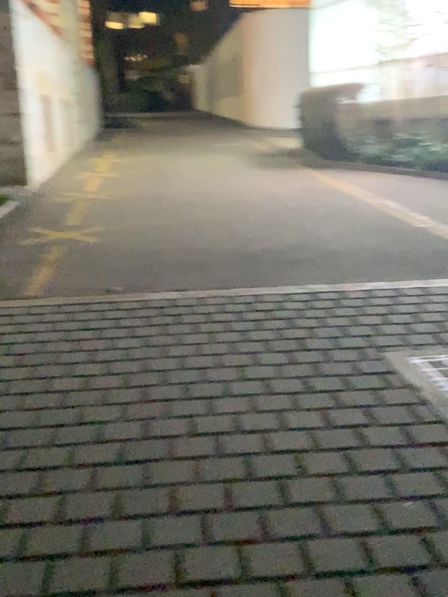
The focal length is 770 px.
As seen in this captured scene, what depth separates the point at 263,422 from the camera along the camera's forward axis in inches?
136

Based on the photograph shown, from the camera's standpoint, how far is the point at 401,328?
467cm

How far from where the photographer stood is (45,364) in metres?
4.17

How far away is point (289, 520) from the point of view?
268 cm

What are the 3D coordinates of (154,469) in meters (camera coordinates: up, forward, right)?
(-0.66, 3.04, -0.27)

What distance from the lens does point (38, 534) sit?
2.61 metres

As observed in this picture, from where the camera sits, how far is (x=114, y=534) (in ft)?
8.53

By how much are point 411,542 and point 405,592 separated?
0.27 m

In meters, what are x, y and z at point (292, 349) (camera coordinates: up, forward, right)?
(-0.28, 4.34, 0.38)

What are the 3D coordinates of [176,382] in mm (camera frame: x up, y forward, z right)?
(-419, 3913, -239)

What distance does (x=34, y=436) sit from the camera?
10.9 ft

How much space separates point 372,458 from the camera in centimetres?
310

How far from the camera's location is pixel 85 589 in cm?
232
